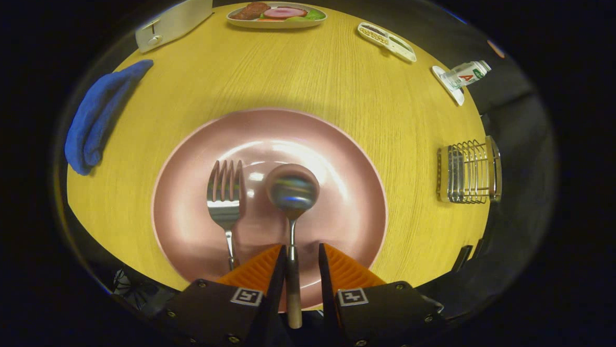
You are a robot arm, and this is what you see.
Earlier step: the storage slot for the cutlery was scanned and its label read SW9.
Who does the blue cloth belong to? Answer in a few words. Can't tell from the photo
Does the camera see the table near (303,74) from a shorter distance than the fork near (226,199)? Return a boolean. False
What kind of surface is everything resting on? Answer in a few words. A light yellow wood-look tabletop
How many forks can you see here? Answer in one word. One
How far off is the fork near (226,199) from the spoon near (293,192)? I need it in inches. 2.1 inches.
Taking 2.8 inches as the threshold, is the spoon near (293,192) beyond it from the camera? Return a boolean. True
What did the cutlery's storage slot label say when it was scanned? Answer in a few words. It read SW9
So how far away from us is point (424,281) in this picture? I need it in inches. 7.7 inches.
